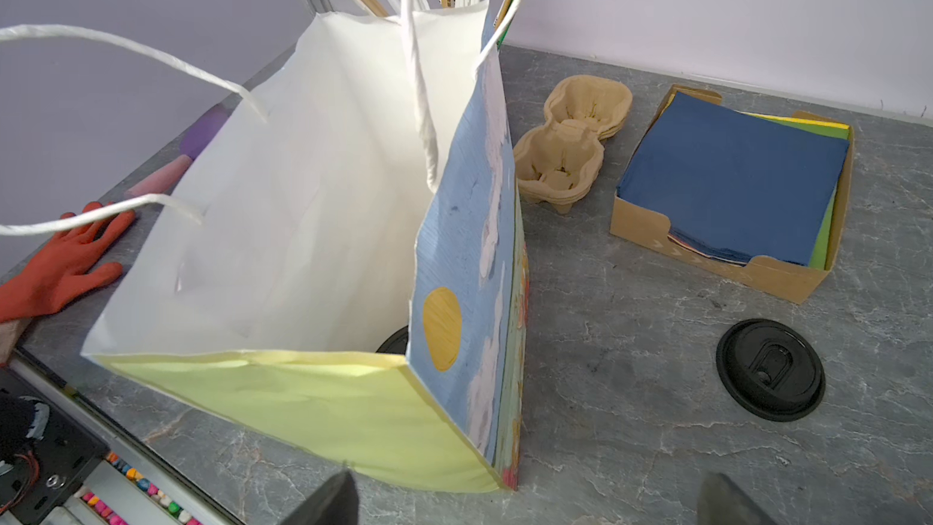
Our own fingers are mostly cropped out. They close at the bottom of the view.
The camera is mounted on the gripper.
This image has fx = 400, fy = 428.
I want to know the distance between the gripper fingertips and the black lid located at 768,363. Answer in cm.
34.8
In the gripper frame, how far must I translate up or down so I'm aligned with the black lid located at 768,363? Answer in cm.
14.8 down
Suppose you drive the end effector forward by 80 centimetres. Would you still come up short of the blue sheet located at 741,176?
no
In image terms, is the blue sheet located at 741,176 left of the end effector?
no
